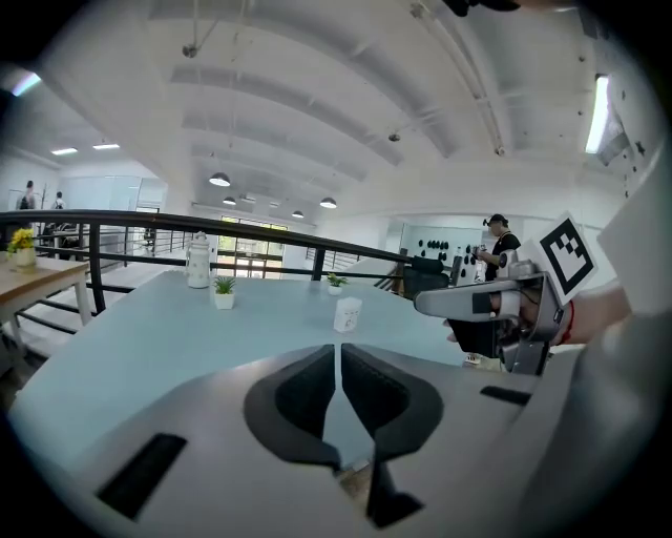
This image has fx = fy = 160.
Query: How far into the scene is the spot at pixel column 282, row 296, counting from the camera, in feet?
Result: Its depth is about 1.9 ft.
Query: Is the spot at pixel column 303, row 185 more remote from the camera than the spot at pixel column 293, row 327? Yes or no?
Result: yes
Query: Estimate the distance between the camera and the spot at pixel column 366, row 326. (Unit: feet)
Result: Roughly 1.5 ft from the viewpoint.
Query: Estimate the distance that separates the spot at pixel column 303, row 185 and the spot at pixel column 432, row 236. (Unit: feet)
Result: It comes to 15.8 ft.
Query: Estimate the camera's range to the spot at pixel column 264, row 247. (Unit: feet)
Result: Its depth is about 19.3 ft.
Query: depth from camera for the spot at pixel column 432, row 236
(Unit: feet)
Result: Close to 15.1 ft.
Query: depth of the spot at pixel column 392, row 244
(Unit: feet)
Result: Its depth is about 16.5 ft.
